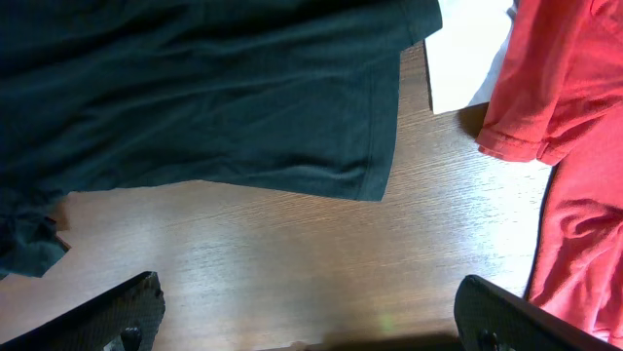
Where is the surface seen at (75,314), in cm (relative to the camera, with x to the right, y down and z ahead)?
(-4.9, 2.9, 6.5)

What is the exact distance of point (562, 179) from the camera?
0.278 m

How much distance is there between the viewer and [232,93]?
0.289m

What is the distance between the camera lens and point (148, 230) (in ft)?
1.260

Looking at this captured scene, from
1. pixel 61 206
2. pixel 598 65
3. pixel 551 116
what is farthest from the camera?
pixel 61 206

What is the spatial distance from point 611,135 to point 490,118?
0.311 feet

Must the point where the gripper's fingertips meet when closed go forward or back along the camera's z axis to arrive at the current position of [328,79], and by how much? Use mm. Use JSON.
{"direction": "forward", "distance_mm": 177}

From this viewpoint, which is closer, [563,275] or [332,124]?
[332,124]

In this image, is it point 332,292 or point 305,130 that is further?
point 332,292

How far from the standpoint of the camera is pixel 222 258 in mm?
386

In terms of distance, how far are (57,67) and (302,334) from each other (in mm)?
414

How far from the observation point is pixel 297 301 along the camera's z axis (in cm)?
39.9

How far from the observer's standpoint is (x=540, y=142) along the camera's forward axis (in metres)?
0.240

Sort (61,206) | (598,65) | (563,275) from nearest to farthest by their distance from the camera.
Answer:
1. (598,65)
2. (563,275)
3. (61,206)

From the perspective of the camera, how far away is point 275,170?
1.029 ft

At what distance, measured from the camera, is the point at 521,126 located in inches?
9.21

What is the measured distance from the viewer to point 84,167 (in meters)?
0.342

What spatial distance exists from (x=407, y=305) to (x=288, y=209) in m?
0.187

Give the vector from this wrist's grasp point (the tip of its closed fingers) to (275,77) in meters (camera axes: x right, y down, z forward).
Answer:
(-0.028, -0.120, 0.182)

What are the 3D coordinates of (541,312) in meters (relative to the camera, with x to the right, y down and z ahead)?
(0.051, 0.030, 0.069)

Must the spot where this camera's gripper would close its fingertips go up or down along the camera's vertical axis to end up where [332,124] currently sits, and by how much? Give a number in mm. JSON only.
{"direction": "up", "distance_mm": 80}

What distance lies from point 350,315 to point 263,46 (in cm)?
32.7

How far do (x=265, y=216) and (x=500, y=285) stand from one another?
0.269 metres

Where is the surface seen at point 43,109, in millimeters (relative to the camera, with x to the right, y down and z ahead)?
(-272, -66, 321)

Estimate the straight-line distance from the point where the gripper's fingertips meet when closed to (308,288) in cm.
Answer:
30.9

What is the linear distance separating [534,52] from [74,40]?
0.384 m
